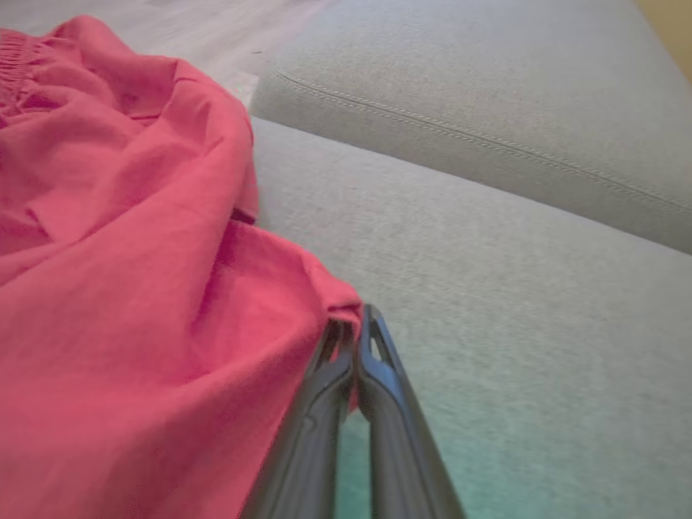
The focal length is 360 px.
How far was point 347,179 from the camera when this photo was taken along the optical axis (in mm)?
216

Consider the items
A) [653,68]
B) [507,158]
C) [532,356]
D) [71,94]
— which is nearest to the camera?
[532,356]

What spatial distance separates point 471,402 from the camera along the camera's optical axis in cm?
12.5

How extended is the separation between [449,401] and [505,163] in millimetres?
293

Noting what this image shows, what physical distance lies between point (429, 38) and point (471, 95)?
104 millimetres

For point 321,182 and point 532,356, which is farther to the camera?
point 321,182

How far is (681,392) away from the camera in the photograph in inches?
5.56

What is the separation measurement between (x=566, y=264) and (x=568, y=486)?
0.391 ft

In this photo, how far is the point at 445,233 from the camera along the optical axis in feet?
0.631

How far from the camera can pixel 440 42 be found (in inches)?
16.14

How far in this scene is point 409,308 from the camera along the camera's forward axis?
150 millimetres

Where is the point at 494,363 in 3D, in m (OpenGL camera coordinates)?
(0.059, -0.041, -0.137)

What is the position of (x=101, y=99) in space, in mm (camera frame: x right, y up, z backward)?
(-135, 88, -201)

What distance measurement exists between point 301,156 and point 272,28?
53.21 inches

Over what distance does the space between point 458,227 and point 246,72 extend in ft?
3.605

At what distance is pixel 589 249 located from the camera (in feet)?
0.686

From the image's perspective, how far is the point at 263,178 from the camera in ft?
0.663

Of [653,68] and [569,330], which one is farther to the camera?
[653,68]

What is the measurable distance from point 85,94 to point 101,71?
0.028 m

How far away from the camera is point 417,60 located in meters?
0.388

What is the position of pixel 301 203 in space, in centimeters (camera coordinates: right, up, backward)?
(-2.3, 2.9, -19.1)

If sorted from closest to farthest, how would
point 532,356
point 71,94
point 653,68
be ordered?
point 532,356, point 71,94, point 653,68

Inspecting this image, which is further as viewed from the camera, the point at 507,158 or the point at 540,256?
the point at 507,158
